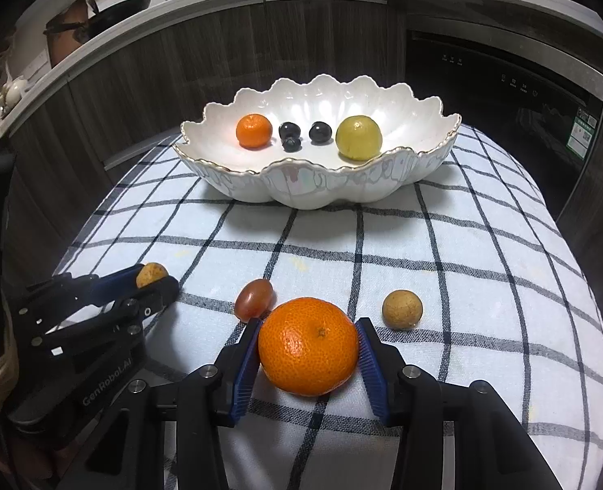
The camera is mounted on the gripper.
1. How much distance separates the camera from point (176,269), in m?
about 0.182m
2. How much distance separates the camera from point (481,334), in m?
about 0.117m
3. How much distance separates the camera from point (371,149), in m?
about 0.227m
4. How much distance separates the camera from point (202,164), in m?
about 0.150m
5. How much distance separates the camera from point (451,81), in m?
about 0.450m
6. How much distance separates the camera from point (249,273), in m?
about 0.172m
